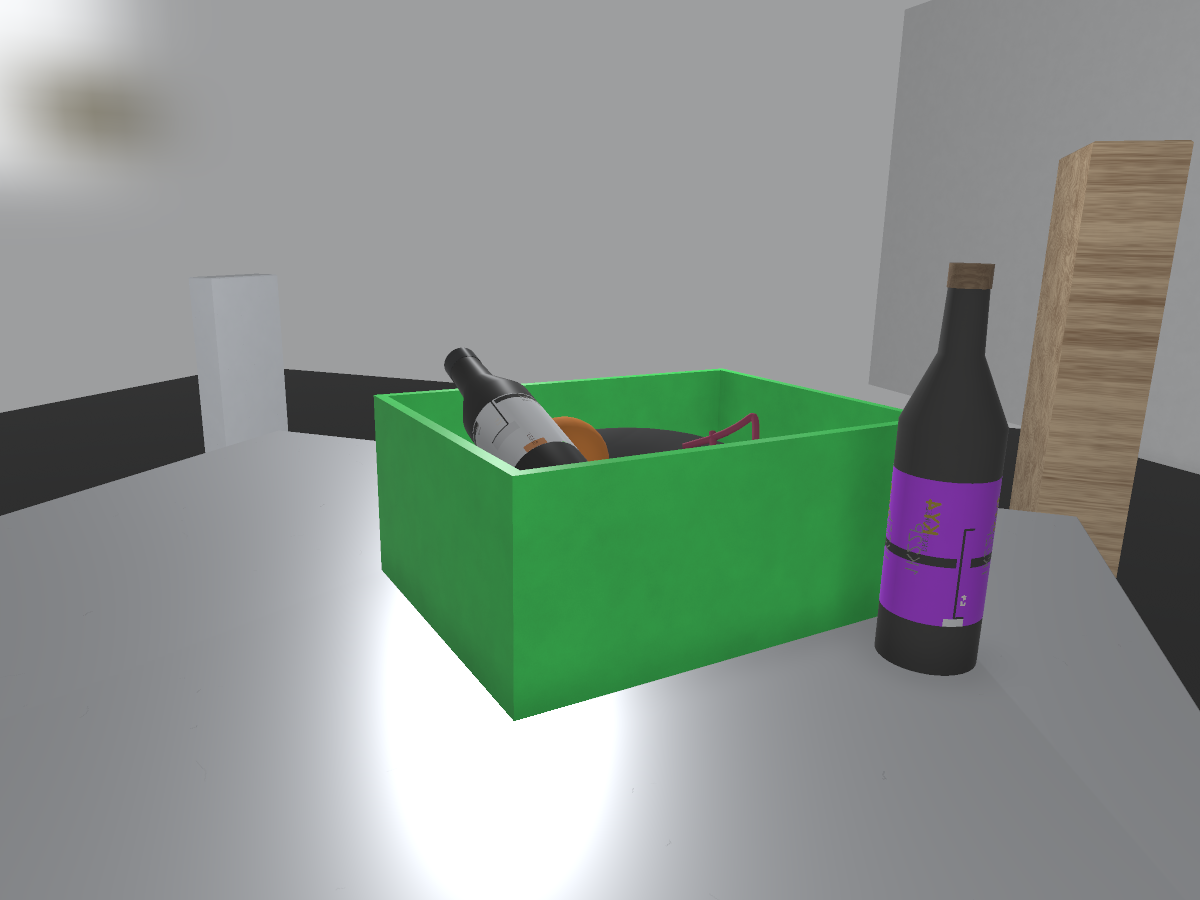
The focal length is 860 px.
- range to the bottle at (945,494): 61.2 cm.
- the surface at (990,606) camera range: 76.8 cm.
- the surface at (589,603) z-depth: 58.3 cm.
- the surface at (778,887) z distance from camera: 43.1 cm.
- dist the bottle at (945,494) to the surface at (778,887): 30.4 cm.
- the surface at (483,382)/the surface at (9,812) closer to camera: The surface at (9,812).
